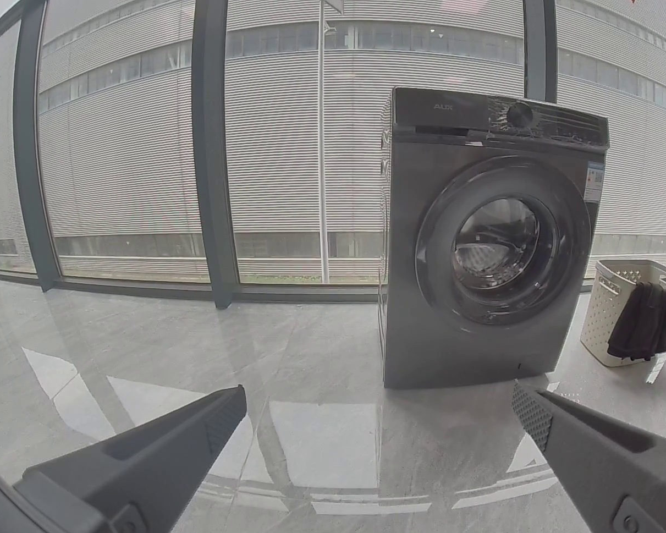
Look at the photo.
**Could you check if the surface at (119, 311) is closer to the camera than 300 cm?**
Yes.

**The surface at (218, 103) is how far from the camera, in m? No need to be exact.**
1.11

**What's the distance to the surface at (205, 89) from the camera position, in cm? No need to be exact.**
101

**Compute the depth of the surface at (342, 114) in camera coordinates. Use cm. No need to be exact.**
112

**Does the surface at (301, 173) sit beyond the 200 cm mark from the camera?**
No.

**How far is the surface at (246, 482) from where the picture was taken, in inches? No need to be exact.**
23

